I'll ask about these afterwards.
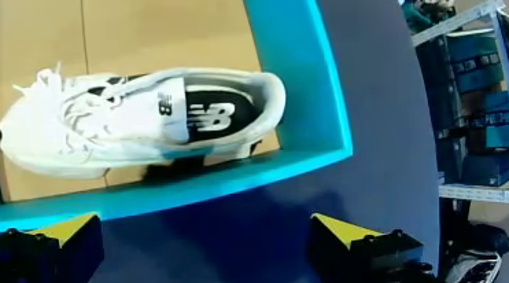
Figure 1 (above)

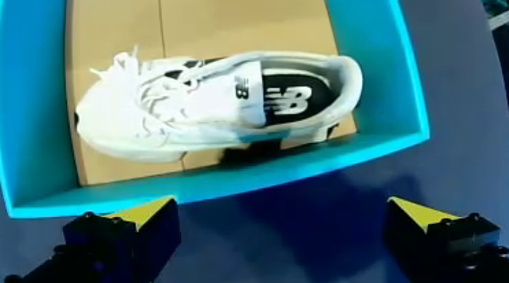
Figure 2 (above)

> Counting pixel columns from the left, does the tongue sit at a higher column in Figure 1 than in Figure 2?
No
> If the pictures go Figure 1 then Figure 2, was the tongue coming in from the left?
Yes
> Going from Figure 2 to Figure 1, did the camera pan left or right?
Right
